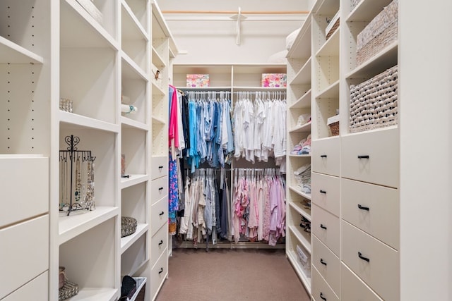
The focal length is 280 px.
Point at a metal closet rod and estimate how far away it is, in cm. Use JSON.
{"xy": [242, 12], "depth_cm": 326.6}
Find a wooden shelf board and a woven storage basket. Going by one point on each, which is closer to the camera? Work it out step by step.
Wooden shelf board: pixel (82, 221), depth ≈ 115.8 cm
Woven storage basket: pixel (374, 102), depth ≈ 129.8 cm
Compare the depths: 115.8 < 129.8
Closer: wooden shelf board
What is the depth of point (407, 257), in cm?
107.7
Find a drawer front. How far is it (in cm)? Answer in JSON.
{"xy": [372, 209], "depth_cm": 126.7}
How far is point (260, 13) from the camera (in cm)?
322.3
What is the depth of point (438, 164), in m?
0.96
